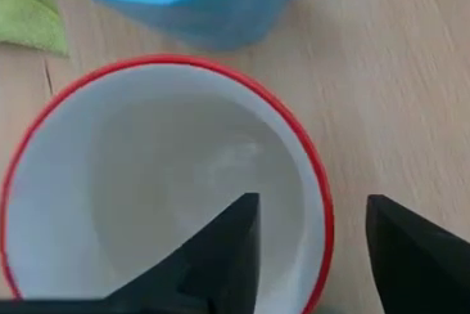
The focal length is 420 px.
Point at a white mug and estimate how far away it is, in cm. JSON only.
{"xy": [98, 161], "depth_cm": 12.1}
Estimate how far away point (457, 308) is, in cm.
6.4
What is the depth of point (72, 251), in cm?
11.4
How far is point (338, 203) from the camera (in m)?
0.347
